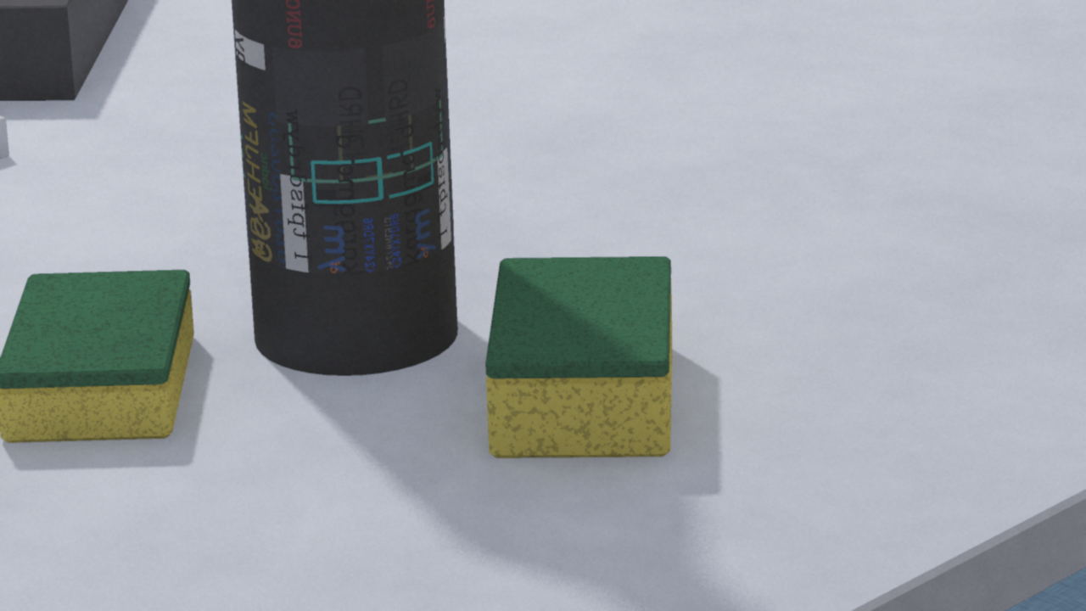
Which of these is closer to the viewer: the point at (337,351) or the point at (98,150)?
The point at (337,351)

Could you estimate how far the sponge at (580,358) is from the camera? A rough figure will do.
4 feet

Tell me the distance from the camera to the point at (56,483). A rough figure will do.
4 feet

